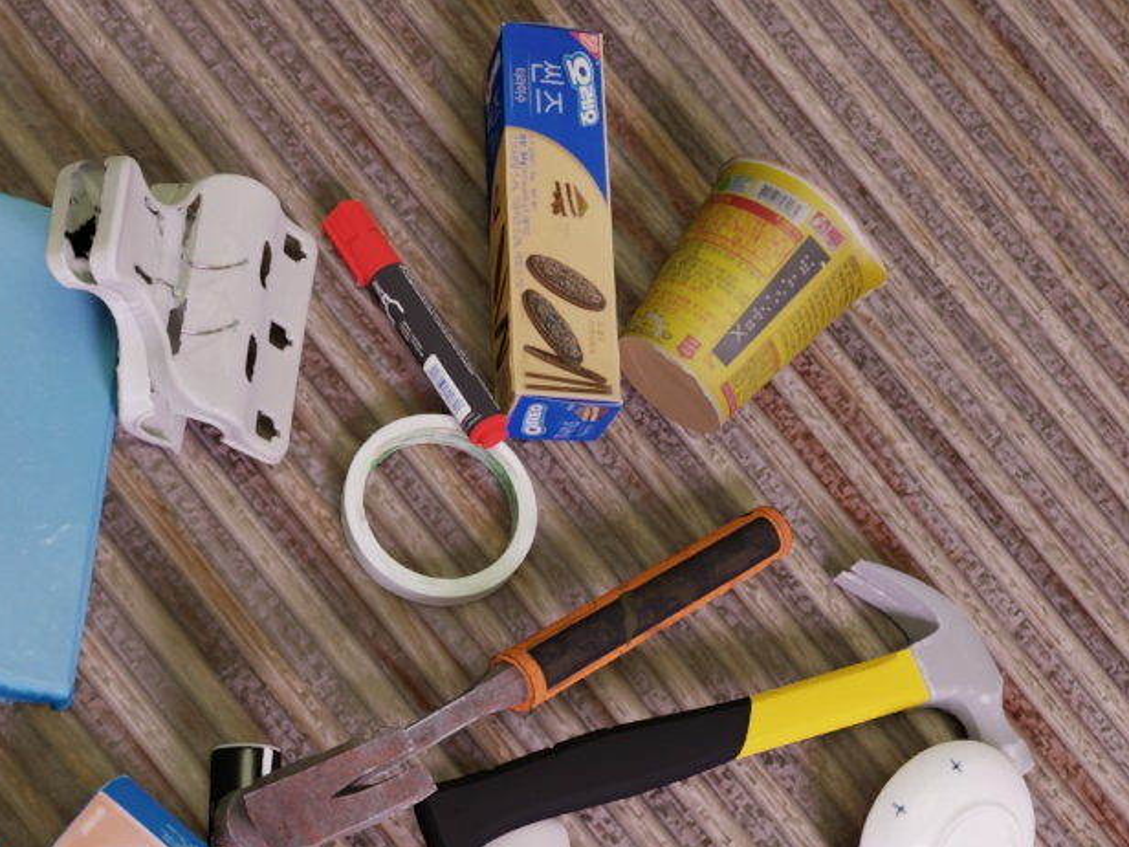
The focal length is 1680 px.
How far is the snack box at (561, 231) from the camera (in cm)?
84.7
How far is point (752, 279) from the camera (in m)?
0.798
